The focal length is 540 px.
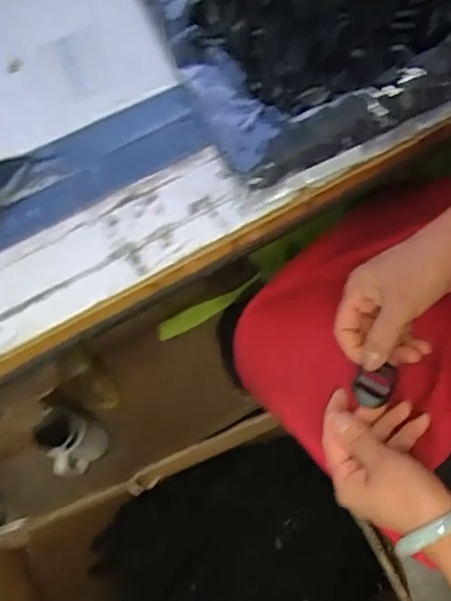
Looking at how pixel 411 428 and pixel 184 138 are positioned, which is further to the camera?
pixel 184 138

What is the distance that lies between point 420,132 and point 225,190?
0.183 meters

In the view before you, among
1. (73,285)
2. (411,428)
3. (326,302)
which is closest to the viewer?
(411,428)

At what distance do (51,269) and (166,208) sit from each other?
113 millimetres

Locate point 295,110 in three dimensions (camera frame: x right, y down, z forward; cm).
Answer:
(6.9, -16.1, 51.1)

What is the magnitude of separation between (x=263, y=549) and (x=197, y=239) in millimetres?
617

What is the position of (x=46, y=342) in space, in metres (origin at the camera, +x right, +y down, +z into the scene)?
(-0.144, 0.043, 0.509)

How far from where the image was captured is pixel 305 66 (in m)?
0.532

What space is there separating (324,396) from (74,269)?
0.838 feet

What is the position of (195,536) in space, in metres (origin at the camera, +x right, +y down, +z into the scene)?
(-0.045, 0.401, 0.886)

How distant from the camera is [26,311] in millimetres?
518

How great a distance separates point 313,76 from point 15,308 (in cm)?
33.3

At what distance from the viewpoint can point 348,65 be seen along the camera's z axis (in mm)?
527

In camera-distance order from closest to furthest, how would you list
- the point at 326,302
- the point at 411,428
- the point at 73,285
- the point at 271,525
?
the point at 411,428, the point at 73,285, the point at 326,302, the point at 271,525

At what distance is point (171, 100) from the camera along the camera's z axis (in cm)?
55.7

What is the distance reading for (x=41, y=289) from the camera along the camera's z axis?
1.749ft

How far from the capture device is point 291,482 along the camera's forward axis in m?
0.908

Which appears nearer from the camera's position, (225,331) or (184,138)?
(184,138)

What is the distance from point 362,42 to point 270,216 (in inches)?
7.22

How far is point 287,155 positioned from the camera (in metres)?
0.493

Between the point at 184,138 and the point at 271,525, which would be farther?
the point at 271,525

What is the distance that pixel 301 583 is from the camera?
2.845 feet

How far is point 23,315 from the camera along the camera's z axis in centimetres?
51.9
